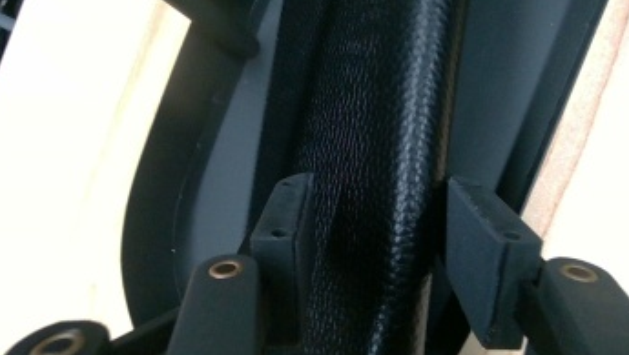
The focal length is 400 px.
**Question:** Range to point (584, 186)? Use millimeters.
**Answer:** ~131 millimeters.

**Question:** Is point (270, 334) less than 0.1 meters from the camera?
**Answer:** Yes.

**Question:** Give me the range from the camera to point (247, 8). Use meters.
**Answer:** ~0.199 meters.

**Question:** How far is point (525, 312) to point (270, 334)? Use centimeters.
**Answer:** ~4.7 centimeters.

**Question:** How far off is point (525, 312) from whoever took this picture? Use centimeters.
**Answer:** ~6.7 centimeters.

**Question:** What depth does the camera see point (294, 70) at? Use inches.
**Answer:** ~6.1 inches.

